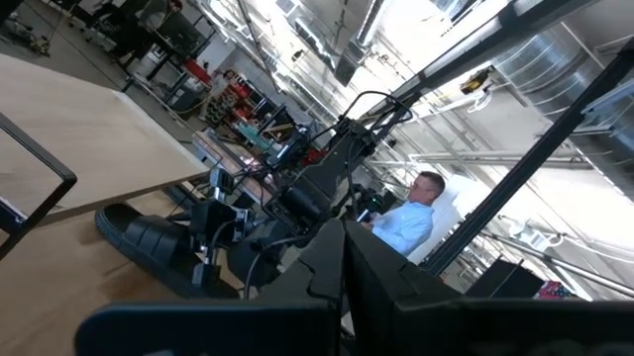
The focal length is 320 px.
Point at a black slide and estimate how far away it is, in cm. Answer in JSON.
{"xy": [151, 238], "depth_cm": 46.6}
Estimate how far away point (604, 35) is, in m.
2.15
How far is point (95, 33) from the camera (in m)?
4.42
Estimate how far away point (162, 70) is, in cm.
470.2
